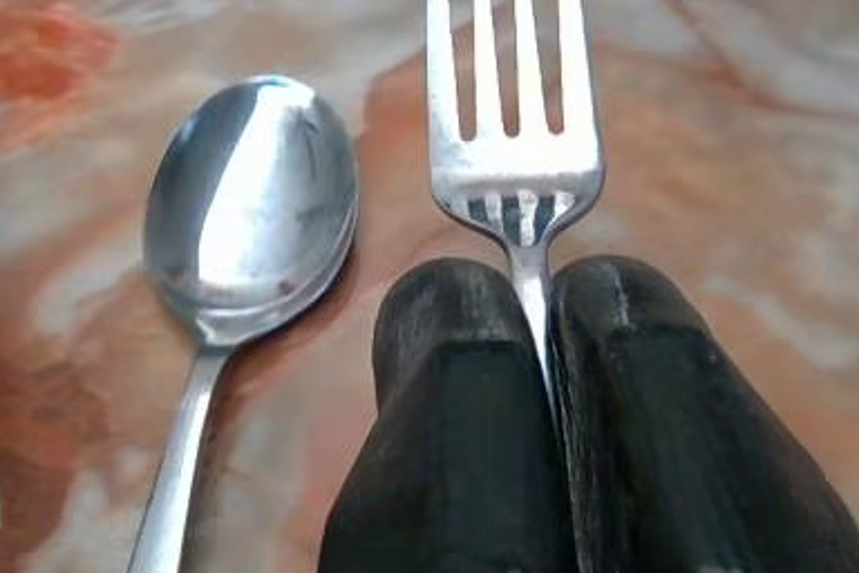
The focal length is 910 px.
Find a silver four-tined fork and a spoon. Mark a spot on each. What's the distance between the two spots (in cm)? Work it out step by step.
Silver four-tined fork: pixel (522, 184), depth: about 12.8 cm
Spoon: pixel (249, 229), depth: about 15.8 cm
Difference across the image: about 4.4 cm
Depth difference = 15.8 - 12.8 = 3.0 cm
Total distance = sqrt(difference across the image^2 + depth difference^2) = sqrt(4.4^2 + 3.0^2) = 5.3 cm
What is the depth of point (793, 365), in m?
0.161
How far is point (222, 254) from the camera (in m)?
0.157
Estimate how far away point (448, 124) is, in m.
0.137
